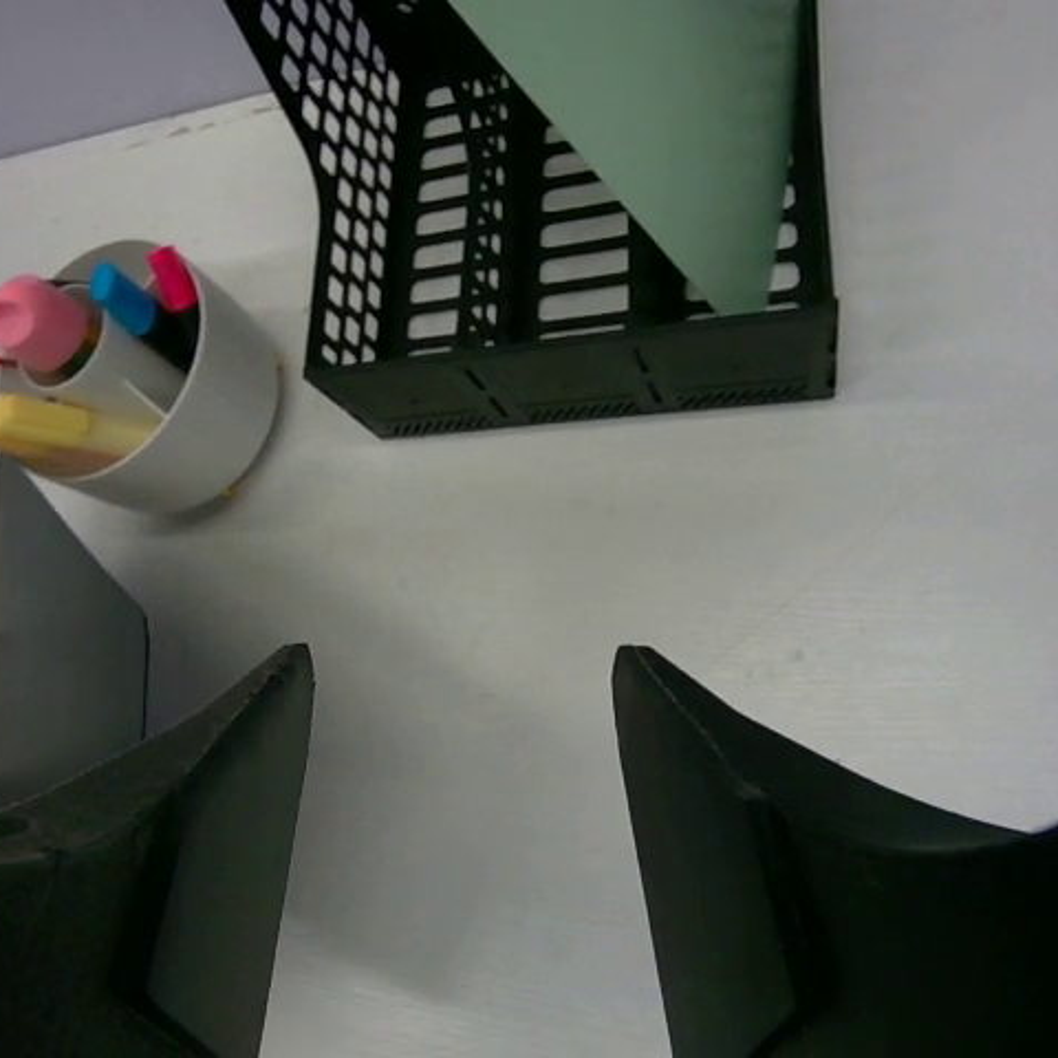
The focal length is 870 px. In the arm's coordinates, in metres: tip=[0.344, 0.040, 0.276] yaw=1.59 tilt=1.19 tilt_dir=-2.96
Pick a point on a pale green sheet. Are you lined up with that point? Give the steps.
Pale green sheet: pixel (668, 93)
Spot straight below the gripper: (696, 765)
Gap right in the image ≈ 0.031 m (measured in the arm's xy plane; from this camera angle, the point appears left of the landing spot)
Gap up in the image ≈ 0.251 m
Image right, in the arm's axes = (cos(yaw), sin(yaw)) = (cos(1.59), sin(1.59)) = (-0.019, 1.000)
Image up, in the arm's axes = (-sin(yaw), cos(yaw)) = (-1.000, -0.019)
Move = gap right × image right + gap up × image up = 0.031 × (-0.019, 1.000) + 0.251 × (-1.000, -0.019) = (-0.252, 0.026) m
Goal = tip + move = (0.344, 0.040) + (-0.252, 0.026) = (0.092, 0.066) m
Length of the move = √((-0.252)² + 0.026²) = 0.253 m
Lined up (within 0.02 m)? 0.253 ≥ 0.02, so no
